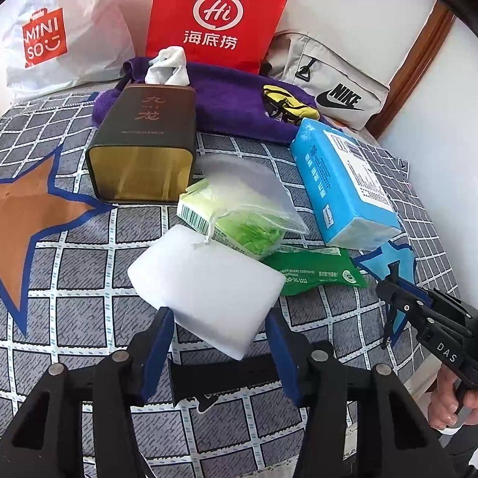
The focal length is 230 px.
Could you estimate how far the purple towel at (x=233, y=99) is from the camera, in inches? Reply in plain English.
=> The camera is separated from the purple towel at (x=233, y=99) by 12.2 in.
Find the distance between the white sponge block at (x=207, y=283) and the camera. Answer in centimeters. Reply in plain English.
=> The distance from the camera to the white sponge block at (x=207, y=283) is 12.2 cm.
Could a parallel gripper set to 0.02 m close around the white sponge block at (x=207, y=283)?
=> No
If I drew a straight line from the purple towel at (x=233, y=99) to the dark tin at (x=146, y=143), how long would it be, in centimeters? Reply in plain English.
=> The purple towel at (x=233, y=99) and the dark tin at (x=146, y=143) sit about 26.8 cm from each other.
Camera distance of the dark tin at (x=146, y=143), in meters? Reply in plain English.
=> The dark tin at (x=146, y=143) sits 0.130 m from the camera.
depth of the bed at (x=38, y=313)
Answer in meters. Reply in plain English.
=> The camera sees the bed at (x=38, y=313) at a depth of 0.118 m.
